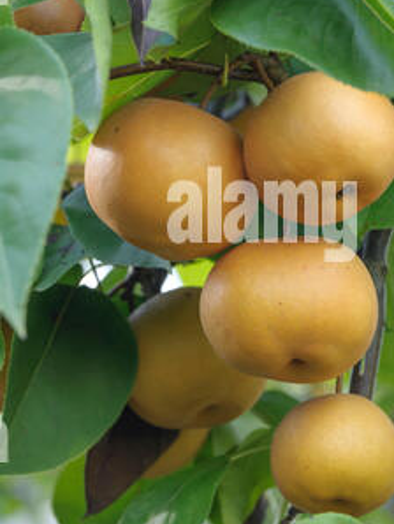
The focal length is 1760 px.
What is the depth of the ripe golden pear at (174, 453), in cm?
102.0
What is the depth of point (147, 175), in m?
0.753
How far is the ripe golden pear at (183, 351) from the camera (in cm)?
92.8
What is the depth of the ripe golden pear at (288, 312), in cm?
77.6
